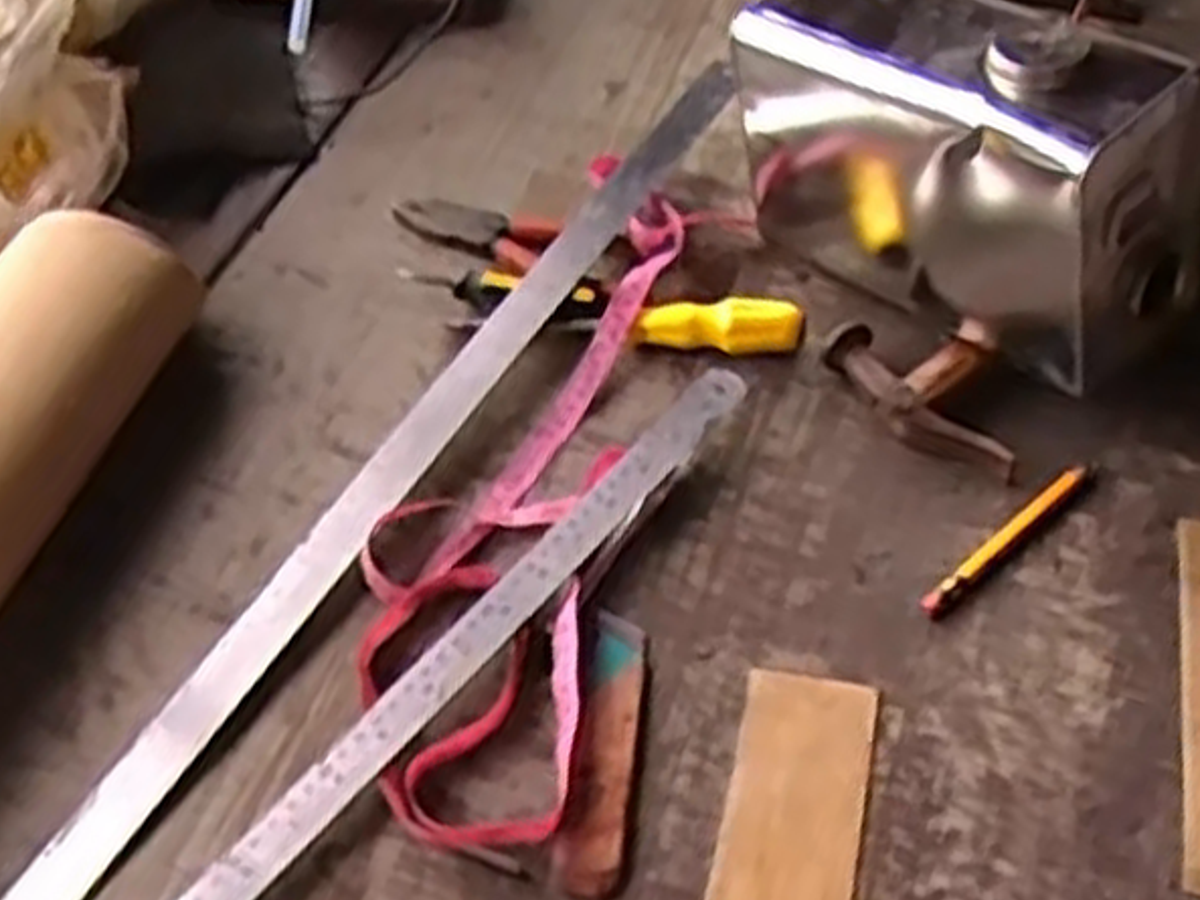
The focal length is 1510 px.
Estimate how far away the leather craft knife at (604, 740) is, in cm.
68.2
